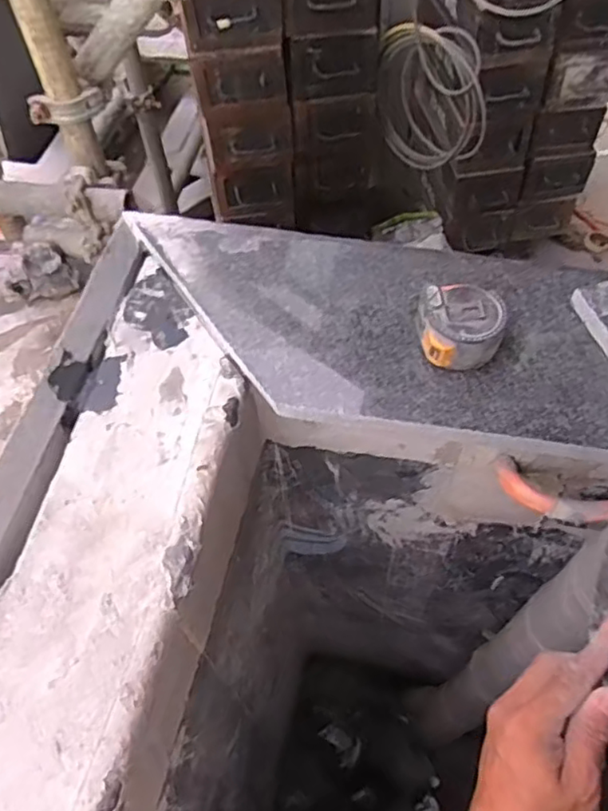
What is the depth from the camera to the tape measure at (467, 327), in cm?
52.5
